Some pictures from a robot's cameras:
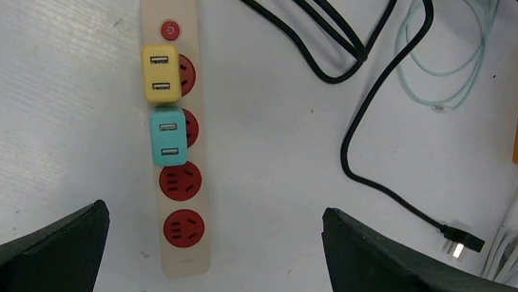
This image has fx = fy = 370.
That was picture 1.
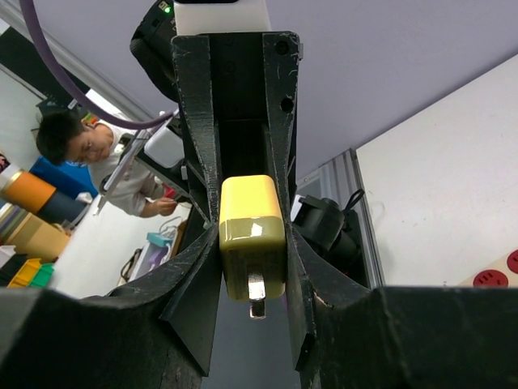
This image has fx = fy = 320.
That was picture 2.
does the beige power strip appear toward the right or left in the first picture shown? left
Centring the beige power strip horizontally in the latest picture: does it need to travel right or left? left
